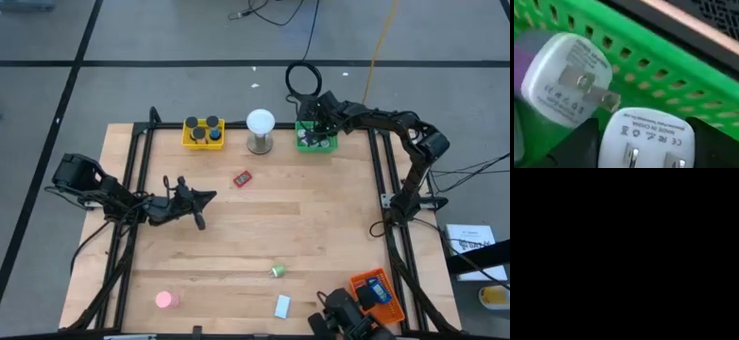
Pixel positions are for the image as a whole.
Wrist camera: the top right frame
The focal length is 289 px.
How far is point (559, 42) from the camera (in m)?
0.096
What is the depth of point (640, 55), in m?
0.098
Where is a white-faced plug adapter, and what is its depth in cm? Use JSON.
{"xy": [647, 152], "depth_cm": 8.5}
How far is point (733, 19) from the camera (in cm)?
45.1
